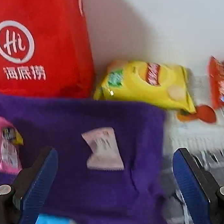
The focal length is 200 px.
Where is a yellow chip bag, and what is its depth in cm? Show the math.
Location: (147, 84)
Endpoints: (102, 76), (189, 90)
Size in pixels = √((189 - 102)² + (90 - 76)²) = 88 px
True size ≈ 17.0 cm
Distance = focal length × true size / size in pixels = 200 × 17.0 / 88 = 38.6 cm
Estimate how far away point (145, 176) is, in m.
0.24
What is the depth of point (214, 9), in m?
0.34
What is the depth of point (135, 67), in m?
0.40
